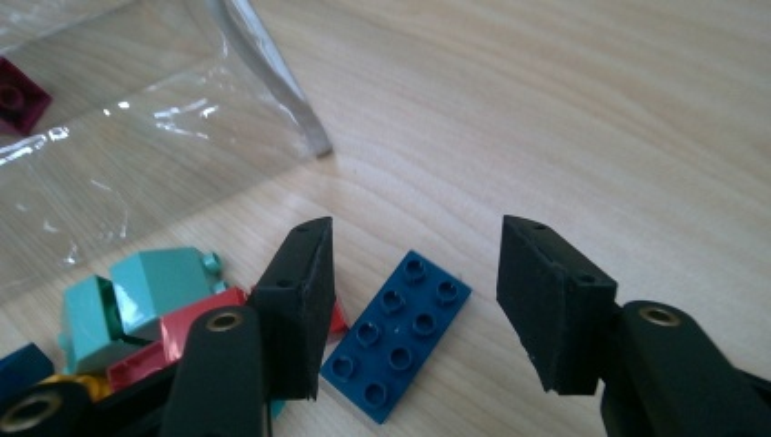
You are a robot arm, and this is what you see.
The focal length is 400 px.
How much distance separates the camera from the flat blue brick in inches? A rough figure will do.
6

